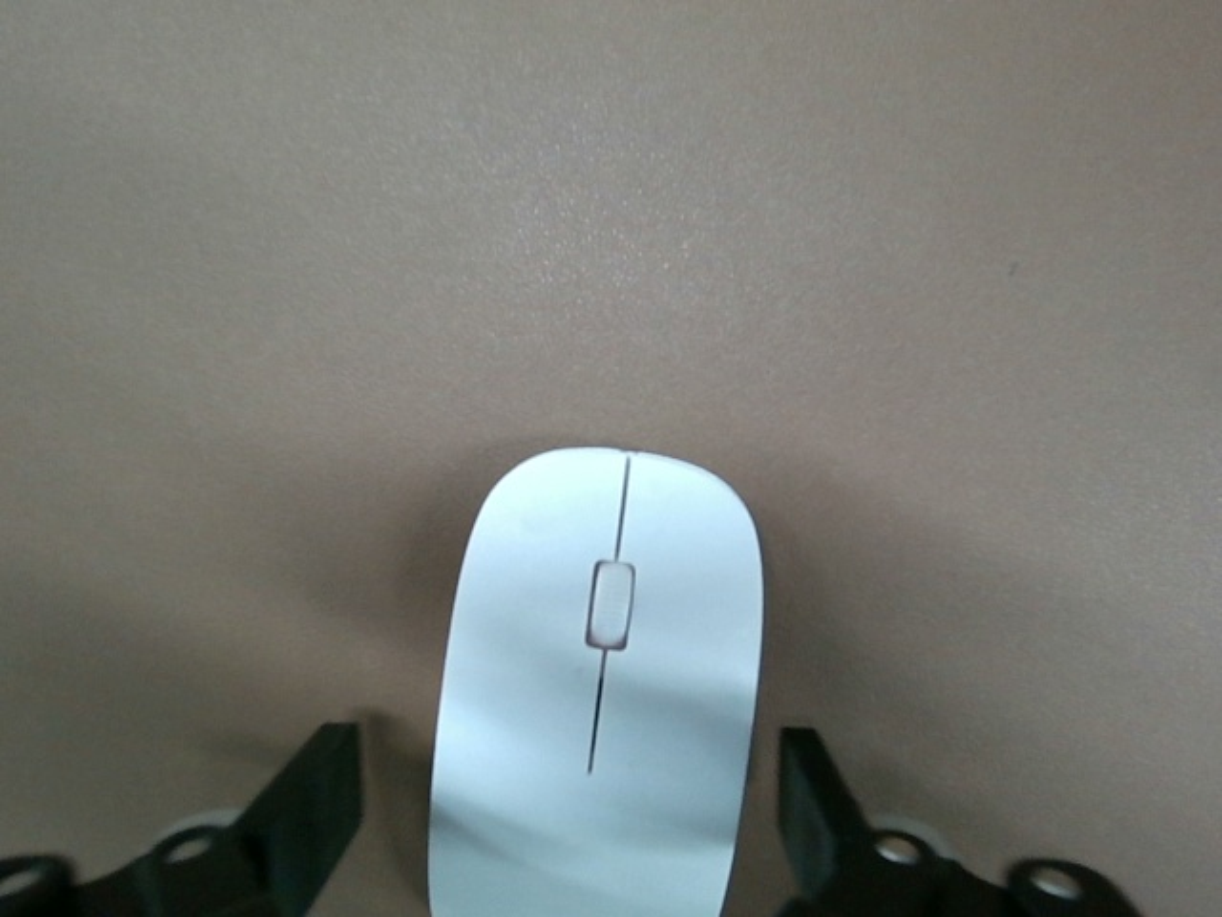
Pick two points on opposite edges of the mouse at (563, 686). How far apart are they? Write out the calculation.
True size ≈ 5.7 cm
Edges: (444, 673), (753, 707)
Apparent size = √((753 - 444)² + (707 - 673)²) = 311 px
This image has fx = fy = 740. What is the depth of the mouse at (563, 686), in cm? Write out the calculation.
Depth = focal length · true size / apparent size = 740 · 5.7 / 311 = 13.6 cm
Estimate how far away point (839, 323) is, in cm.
14.9
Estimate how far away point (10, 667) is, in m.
0.160
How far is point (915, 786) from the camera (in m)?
0.160
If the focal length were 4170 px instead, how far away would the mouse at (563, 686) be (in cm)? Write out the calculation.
Depth = focal length · true size / apparent size = 4170 · 5.7 / 311 = 76.4 cm
